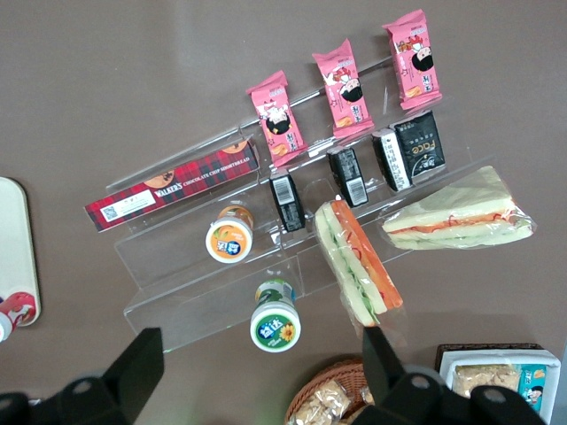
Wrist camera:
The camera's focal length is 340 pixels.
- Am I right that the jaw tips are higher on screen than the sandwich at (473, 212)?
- no
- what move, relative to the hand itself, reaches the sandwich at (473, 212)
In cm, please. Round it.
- 20 centimeters right, 3 centimeters up, 20 centimeters forward
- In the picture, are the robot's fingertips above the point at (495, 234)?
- no
